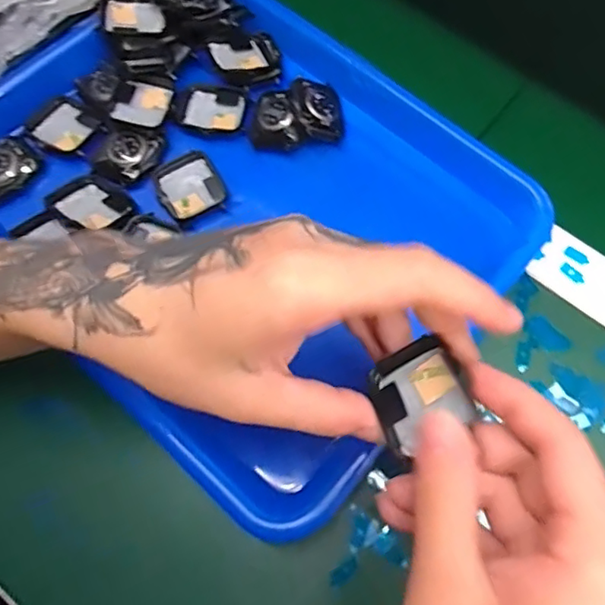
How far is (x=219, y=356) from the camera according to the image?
0.678ft

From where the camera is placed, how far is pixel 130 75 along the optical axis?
395mm

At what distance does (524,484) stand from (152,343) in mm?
143

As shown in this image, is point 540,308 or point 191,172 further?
point 191,172

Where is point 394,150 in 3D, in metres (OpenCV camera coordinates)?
(0.064, -0.103, 0.379)

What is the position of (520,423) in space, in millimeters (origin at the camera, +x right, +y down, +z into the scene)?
(78, 43, 202)

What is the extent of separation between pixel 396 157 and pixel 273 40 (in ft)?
0.42

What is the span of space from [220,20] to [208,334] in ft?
0.91

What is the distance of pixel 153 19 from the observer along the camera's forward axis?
40.5 centimetres

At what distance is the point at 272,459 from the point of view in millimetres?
310

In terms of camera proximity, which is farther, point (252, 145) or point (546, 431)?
point (252, 145)

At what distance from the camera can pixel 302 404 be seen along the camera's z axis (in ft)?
0.74

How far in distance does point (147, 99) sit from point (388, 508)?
30.9 centimetres

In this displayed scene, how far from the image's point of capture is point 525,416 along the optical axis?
20.2cm

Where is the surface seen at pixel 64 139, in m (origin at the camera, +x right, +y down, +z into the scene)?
(-0.152, -0.109, 0.401)

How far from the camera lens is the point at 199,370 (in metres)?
0.21

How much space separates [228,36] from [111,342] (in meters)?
0.27

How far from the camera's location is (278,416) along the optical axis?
0.738 ft

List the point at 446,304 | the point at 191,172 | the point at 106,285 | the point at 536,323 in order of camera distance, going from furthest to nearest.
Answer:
the point at 191,172
the point at 536,323
the point at 106,285
the point at 446,304

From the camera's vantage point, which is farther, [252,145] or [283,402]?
[252,145]

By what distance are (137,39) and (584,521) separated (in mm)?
384

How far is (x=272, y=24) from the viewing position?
0.40m

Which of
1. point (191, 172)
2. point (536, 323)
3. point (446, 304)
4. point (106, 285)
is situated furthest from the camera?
point (191, 172)
